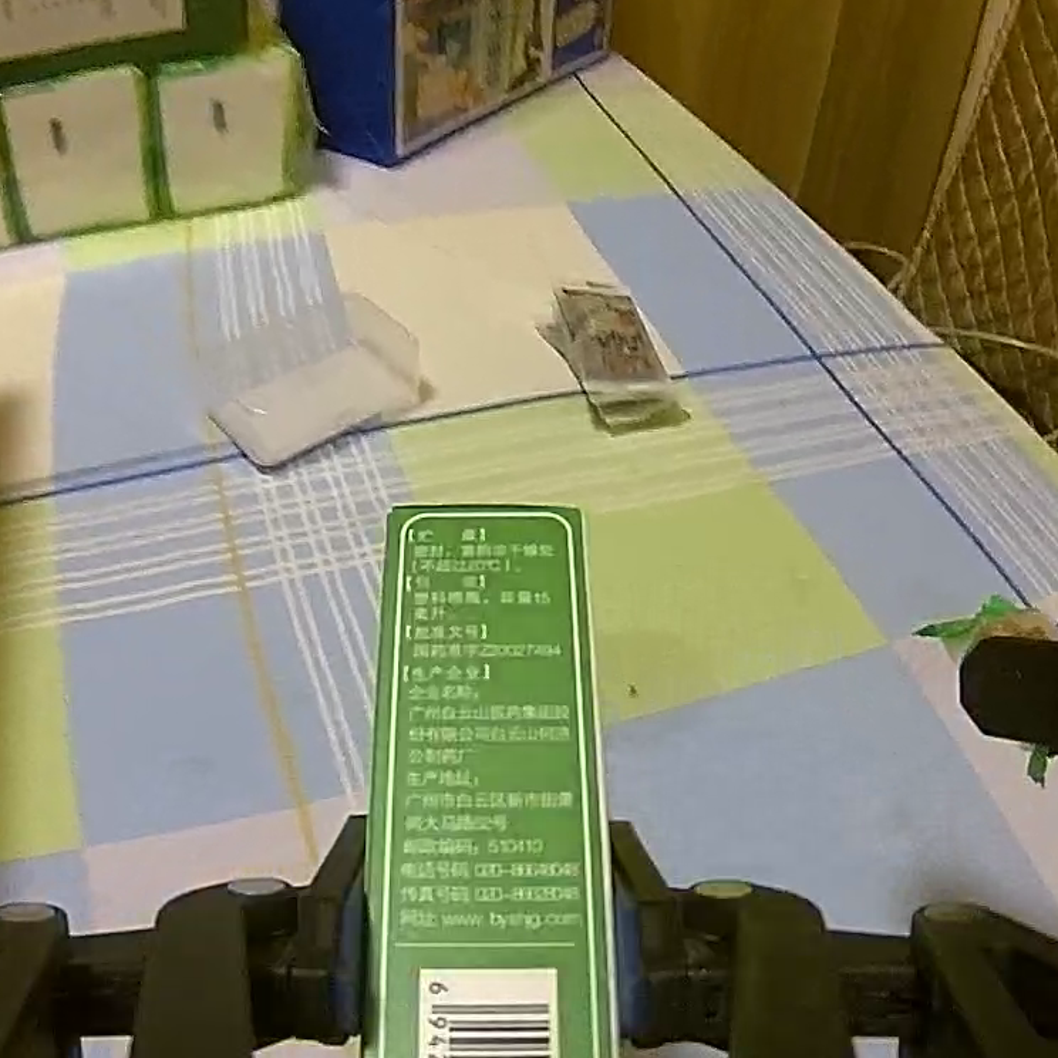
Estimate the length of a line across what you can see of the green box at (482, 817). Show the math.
True size ≈ 2.9 cm
Edge pixels: (369, 817), (606, 817)
Apparent size = 606 - 369 = 237 px
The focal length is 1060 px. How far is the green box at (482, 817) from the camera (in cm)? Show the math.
Distance from the camera = focal length * true size / apparent size = 1060 * 2.9 / 237 = 13.0 cm
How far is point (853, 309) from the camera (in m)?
0.56
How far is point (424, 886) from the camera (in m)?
0.12
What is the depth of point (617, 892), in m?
0.12
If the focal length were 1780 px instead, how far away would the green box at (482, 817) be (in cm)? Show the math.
Distance from the camera = focal length * true size / apparent size = 1780 * 2.9 / 237 = 21.8 cm
